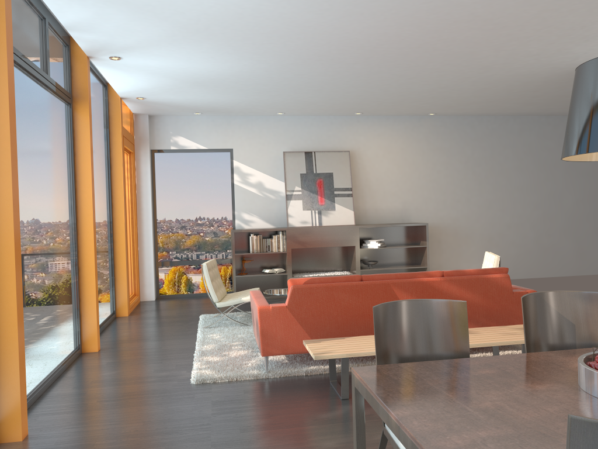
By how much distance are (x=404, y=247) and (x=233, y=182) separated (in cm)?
320

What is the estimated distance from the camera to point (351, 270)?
879cm

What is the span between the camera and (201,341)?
5.67 m

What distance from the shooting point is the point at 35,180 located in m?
4.33

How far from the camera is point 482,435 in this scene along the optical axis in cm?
161

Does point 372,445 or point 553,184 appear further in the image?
point 553,184

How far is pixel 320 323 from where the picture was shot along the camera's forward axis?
4490mm

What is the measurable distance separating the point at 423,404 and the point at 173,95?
6458 millimetres

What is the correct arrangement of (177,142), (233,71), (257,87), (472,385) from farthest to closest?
(177,142), (257,87), (233,71), (472,385)

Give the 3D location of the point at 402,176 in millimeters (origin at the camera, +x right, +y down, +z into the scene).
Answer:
(1915, -811, 9622)

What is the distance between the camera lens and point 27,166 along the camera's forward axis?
417cm

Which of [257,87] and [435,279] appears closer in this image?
[435,279]

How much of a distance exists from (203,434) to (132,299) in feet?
17.1

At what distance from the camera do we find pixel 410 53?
5757 mm

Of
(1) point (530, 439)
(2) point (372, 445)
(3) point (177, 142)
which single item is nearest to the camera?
(1) point (530, 439)

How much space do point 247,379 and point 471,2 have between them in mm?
3723

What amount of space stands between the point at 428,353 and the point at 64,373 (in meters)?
3.67

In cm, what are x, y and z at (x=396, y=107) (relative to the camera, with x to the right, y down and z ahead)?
(165, -191, 878)

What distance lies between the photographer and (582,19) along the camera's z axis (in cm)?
486

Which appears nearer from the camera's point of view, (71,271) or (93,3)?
(93,3)

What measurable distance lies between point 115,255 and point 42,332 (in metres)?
3.11

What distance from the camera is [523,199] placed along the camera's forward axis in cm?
1002

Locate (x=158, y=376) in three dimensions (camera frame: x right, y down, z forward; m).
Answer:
(-1.25, 1.39, 4.62)
